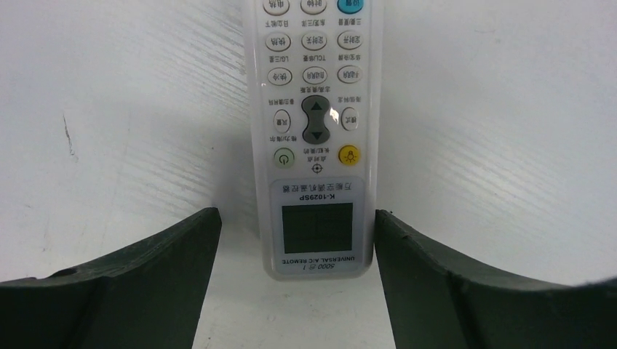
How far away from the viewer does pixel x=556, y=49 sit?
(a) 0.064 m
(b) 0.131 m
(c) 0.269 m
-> b
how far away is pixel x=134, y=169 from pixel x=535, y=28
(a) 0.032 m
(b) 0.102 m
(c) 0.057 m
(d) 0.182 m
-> d
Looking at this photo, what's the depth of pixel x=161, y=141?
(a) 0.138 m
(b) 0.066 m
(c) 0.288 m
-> a
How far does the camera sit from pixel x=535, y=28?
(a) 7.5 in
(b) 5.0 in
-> b
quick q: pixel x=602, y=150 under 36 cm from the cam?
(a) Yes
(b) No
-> a
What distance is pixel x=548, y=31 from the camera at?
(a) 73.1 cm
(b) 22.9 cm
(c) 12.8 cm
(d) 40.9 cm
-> c
